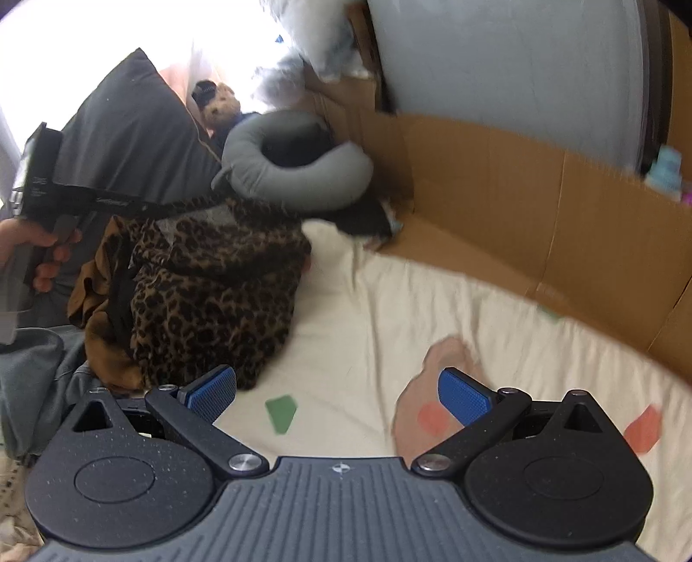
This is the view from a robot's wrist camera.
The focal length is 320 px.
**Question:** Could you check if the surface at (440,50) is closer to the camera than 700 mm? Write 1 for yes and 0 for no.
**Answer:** 1

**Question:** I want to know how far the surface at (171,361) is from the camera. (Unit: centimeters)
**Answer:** 38 cm.

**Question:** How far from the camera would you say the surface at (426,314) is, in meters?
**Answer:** 0.44 m.

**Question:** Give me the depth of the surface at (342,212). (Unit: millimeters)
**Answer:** 579 mm.

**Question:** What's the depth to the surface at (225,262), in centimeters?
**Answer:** 42 cm.

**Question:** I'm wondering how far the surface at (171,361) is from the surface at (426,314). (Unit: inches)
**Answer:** 14 in.

